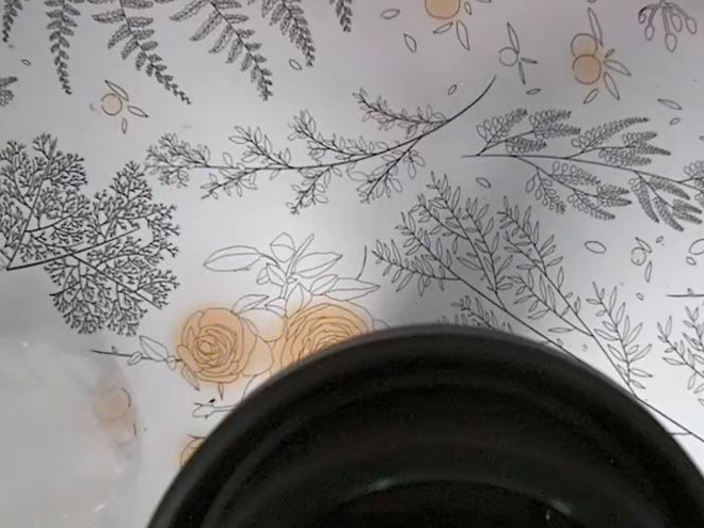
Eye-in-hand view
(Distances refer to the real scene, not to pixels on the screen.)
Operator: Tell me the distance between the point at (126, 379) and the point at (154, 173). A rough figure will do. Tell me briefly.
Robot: 7 cm or so.
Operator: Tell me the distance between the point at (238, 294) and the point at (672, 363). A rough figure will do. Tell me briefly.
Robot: 16 cm or so.
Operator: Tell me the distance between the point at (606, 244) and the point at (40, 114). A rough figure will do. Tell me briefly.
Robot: 21 cm or so.
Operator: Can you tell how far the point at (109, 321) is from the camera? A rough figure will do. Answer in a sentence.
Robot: Its depth is about 28 cm.
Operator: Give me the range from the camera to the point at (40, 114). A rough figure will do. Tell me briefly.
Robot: About 28 cm.
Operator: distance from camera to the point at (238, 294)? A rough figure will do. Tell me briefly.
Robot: 27 cm or so.
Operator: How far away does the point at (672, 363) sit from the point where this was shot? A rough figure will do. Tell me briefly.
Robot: Roughly 26 cm from the viewpoint.
